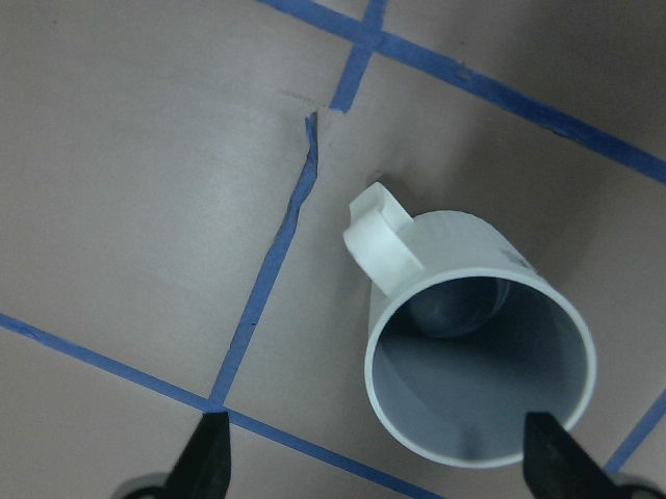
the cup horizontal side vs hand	right
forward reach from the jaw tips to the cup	101 mm
